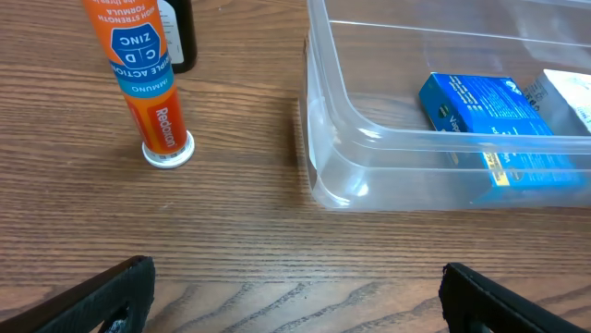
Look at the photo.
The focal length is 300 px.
In camera depth, does carrying the orange tube to the blue box at (475, 104) take it farther from the lens or closer to the lens?
Answer:
Farther.
Right or left — which way should the gripper go to back away from the blue box at (475, 104)?
Answer:
Left.
So in this shot, is the orange tube right or left of the blue box at (475, 104)?
Answer:
Left.
Which vertical direction in the frame moves the gripper away from the blue box at (475, 104)?
Answer:
Down.
To steer the gripper toward the orange tube, which vertical direction in the image is correct?
Answer:
Up.
